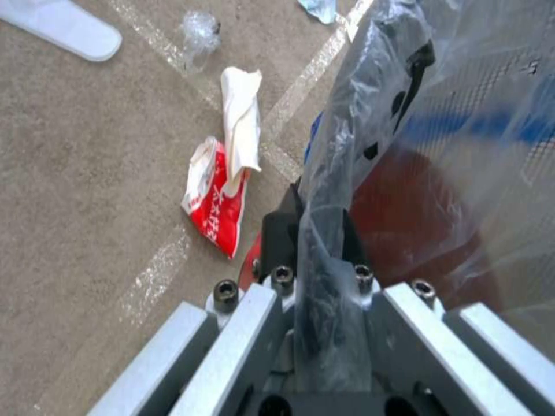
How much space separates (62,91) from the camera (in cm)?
47.1

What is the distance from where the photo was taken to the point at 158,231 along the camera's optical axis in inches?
17.28

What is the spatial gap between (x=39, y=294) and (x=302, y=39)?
0.719m

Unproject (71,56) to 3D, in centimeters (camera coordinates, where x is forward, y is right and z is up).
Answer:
(50.2, -37.1, 20.4)

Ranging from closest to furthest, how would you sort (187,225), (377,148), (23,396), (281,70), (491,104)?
(377,148), (491,104), (23,396), (187,225), (281,70)

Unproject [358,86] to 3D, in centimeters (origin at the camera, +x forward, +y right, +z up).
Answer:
(11.0, 3.2, 3.6)

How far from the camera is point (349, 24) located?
91.2 cm

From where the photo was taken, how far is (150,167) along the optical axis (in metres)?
0.475

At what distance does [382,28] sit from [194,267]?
38.6 cm

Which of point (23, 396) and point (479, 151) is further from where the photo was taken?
point (23, 396)

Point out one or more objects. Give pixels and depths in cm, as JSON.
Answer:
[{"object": "red-white carton", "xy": [216, 197], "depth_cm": 45.3}]

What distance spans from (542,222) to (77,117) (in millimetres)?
586

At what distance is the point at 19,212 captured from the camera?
0.381 m

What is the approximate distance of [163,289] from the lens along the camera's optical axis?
0.409 metres

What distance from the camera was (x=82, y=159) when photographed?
439mm

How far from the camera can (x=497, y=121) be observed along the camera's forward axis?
15.9cm

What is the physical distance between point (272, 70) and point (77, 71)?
40.0cm

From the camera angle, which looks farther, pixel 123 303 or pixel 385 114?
pixel 123 303
